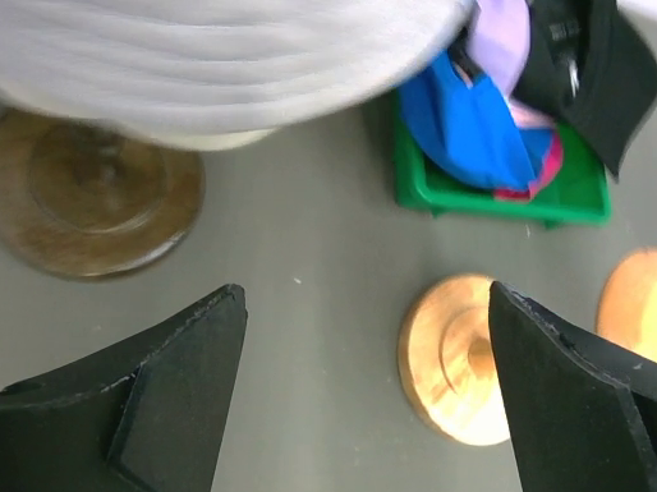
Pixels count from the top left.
The real-world distance between pixel 306,267 and the grey hat seen at 191,26 is approximately 35.3 cm.
The camera depth at the grey hat seen at 191,26 is 9.8 cm.
Looking through the camera, pixel 322,381 is about 42.6 cm away.
Looking at pixel 384,4 and pixel 368,478, the one further back is pixel 368,478.
Of pixel 200,116 and pixel 88,330, the more distant from the viewpoint is pixel 88,330.
